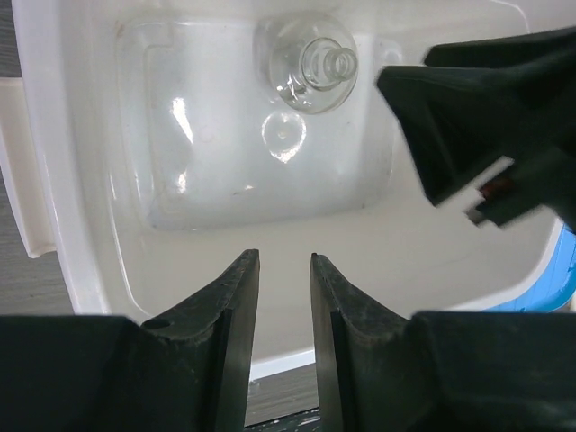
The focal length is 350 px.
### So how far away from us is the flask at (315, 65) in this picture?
Looks like 26.5 cm.

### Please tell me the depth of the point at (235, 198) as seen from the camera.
The camera is 34.9 cm from the point at (235, 198).

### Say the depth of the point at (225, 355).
It's roughly 7.1 cm from the lens.

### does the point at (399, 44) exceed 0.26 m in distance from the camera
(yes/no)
Yes.

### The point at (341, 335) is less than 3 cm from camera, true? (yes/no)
No.

